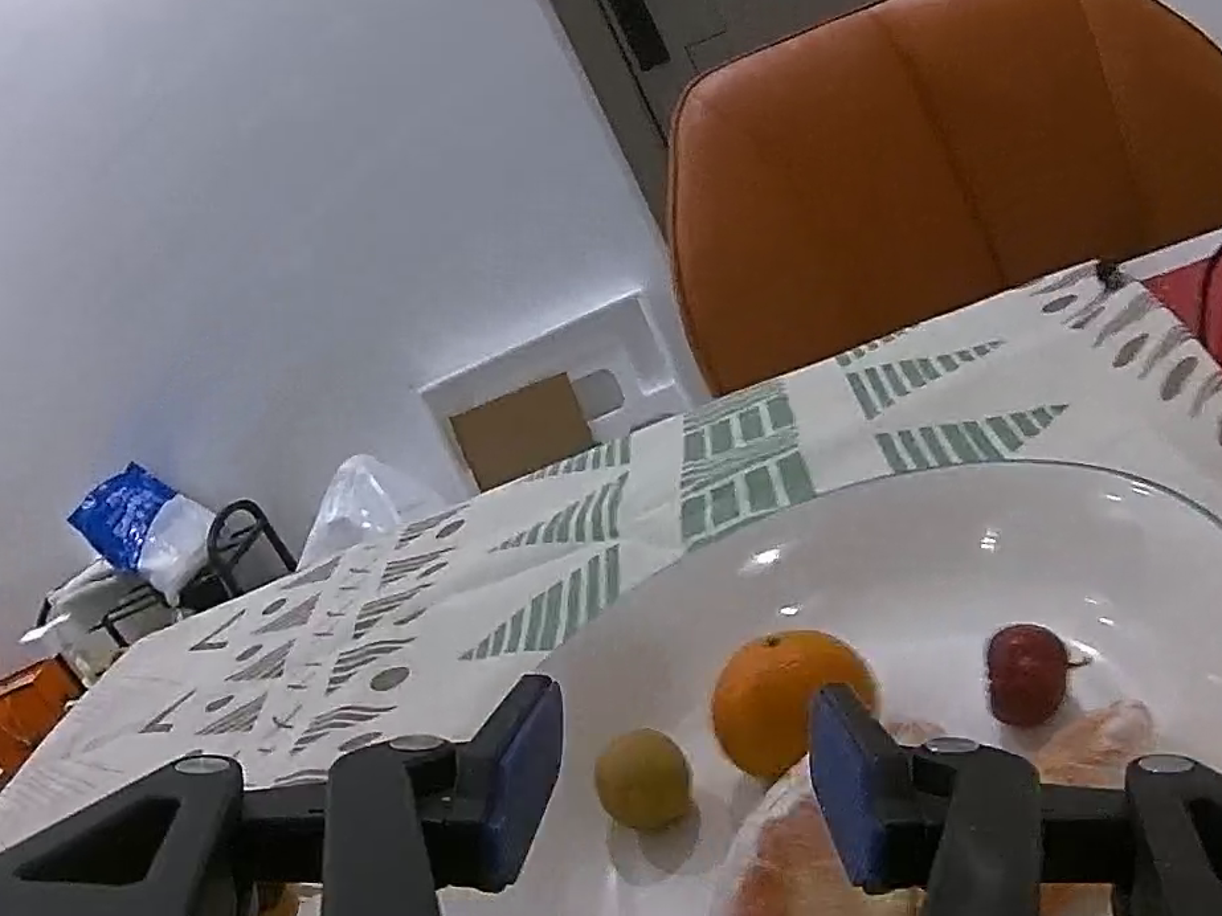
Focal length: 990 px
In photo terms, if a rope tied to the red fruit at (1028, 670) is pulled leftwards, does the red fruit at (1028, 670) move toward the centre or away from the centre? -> Toward the centre
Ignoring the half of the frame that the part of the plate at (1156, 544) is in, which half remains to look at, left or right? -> Left
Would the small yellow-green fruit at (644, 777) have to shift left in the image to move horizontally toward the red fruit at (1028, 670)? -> No
